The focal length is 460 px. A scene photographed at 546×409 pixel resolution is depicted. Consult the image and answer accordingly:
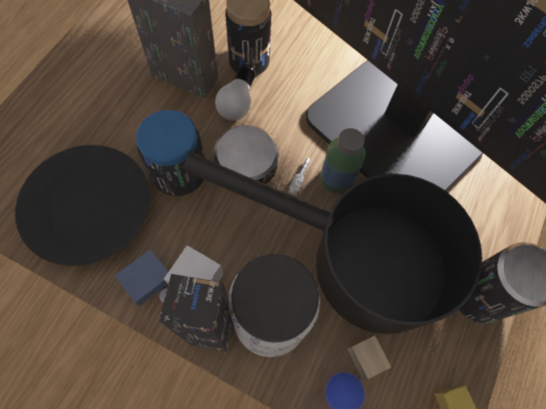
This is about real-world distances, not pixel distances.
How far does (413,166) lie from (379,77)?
0.15 metres

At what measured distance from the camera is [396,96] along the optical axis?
0.61 metres

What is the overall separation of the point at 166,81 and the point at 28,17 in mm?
1579

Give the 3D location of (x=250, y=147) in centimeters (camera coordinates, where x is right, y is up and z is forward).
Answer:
(-2.9, 7.5, 59.9)

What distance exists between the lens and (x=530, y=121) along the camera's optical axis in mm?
465

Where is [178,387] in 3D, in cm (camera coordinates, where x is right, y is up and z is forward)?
(-28.0, -54.2, 135.1)

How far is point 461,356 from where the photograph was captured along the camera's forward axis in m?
0.54

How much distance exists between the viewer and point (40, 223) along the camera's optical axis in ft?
1.89

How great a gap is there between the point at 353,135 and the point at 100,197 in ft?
1.09

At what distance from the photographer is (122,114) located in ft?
2.14

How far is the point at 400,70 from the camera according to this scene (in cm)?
55.9

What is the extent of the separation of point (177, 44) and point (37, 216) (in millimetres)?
282

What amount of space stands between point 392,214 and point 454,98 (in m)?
0.17

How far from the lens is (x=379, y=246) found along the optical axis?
58.6 cm

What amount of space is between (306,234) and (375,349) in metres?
0.16

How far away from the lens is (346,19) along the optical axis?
571 millimetres

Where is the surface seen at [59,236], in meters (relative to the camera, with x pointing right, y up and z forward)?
(-0.268, -0.040, 0.574)

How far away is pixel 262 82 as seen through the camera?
68.3 centimetres
